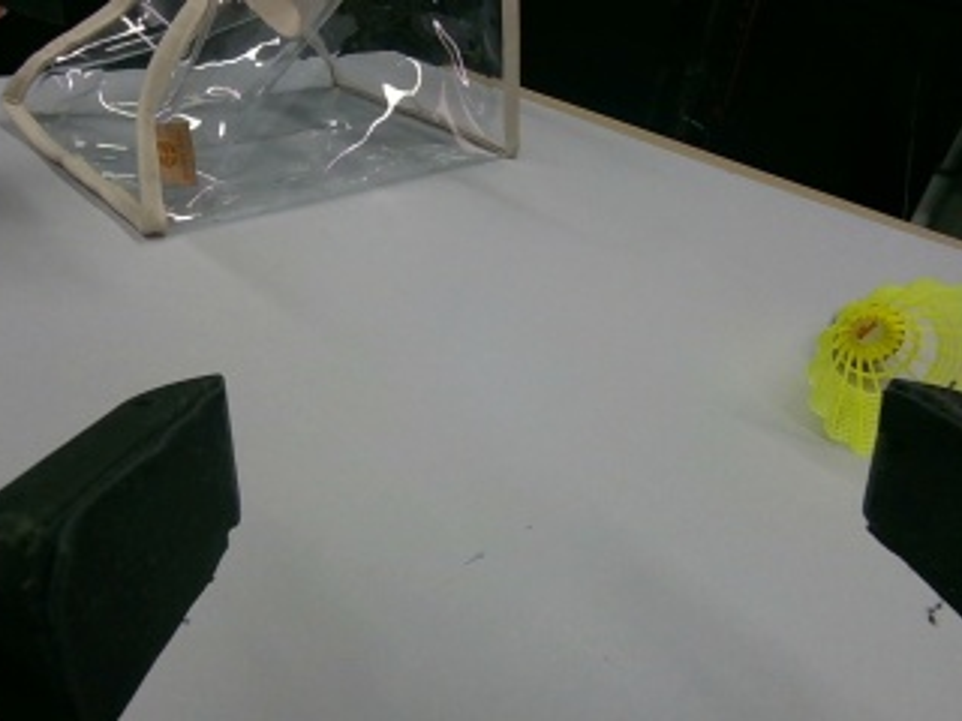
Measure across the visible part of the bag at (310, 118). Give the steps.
True size ≈ 31.3 cm
Edges: (7, 118), (518, 118)
Size in pixels = 518 - 7 = 511 px
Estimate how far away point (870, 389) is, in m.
0.260
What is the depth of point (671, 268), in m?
0.339
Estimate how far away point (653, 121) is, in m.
1.823
